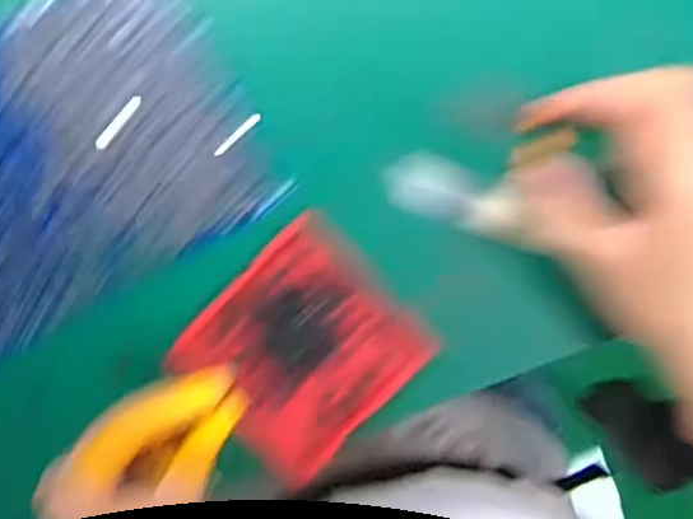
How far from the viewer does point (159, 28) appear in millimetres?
390

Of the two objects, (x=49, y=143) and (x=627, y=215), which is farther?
(x=49, y=143)

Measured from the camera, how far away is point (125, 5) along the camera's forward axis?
15.19 inches

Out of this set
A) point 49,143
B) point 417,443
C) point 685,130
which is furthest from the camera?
point 417,443

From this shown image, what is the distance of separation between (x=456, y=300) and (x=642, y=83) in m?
0.162

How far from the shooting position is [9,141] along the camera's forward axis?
39.2 cm

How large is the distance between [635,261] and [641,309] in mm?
25

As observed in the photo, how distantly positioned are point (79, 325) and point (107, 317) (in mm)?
16

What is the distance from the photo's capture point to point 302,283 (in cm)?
40.2

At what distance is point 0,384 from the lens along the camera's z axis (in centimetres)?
40.1

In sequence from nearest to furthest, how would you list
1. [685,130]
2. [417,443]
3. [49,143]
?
[685,130], [49,143], [417,443]

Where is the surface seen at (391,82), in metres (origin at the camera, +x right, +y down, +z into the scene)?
(0.029, -0.113, 0.493)

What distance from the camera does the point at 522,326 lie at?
0.432 meters

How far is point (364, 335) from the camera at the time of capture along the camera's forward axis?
40.7cm

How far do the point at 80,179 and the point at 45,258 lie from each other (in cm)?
4.5

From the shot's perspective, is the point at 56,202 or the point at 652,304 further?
the point at 56,202

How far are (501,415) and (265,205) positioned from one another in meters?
0.318

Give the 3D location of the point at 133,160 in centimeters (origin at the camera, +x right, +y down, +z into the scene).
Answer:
(-11.0, -5.1, 39.6)

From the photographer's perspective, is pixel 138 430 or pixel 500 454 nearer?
pixel 138 430

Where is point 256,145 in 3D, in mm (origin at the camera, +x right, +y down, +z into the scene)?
(-47, -59, 400)

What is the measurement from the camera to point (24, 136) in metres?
0.393

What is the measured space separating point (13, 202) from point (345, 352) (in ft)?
0.624

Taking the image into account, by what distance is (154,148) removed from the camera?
396 mm
